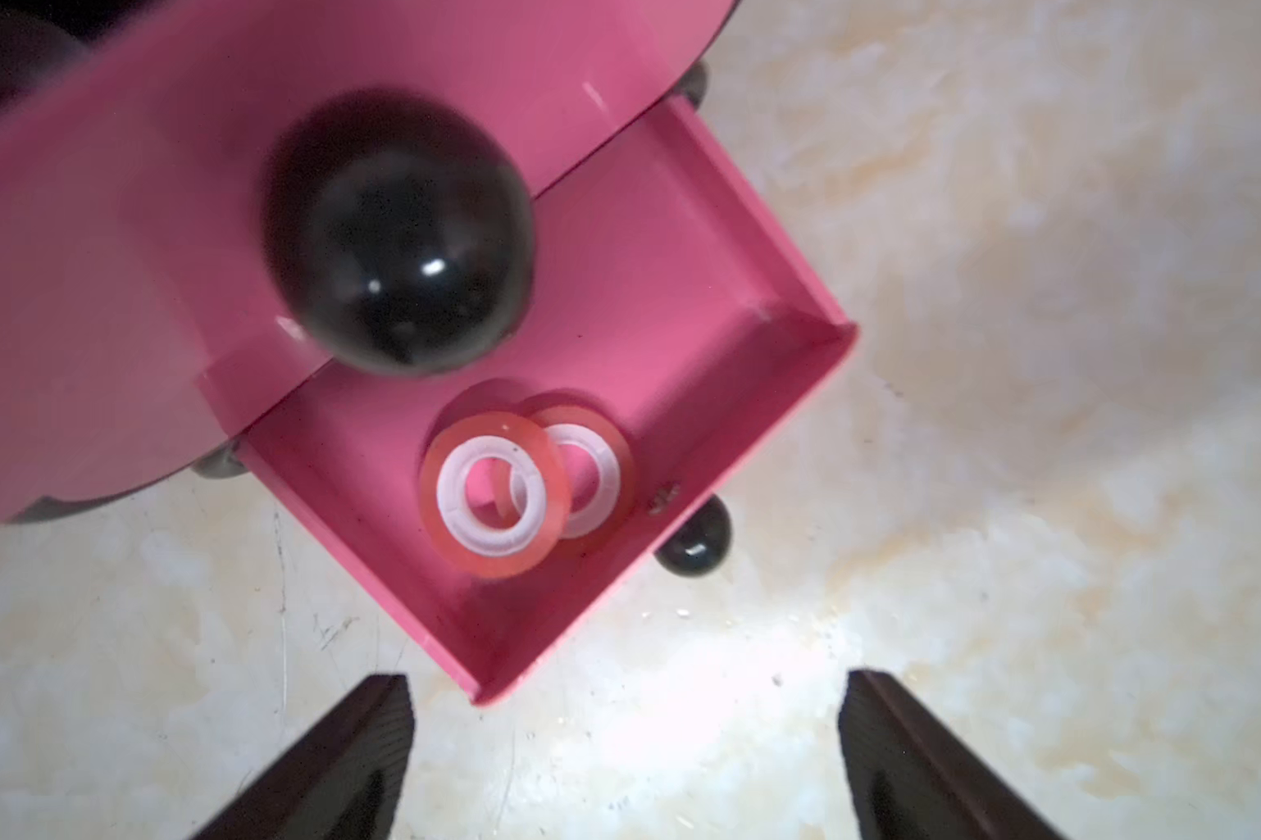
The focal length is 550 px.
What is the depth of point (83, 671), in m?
0.20
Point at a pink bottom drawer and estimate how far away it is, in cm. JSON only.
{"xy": [683, 325], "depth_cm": 21.1}
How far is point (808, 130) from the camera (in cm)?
22.6
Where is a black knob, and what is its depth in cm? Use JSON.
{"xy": [398, 202], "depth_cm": 5.5}
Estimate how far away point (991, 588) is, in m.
0.23
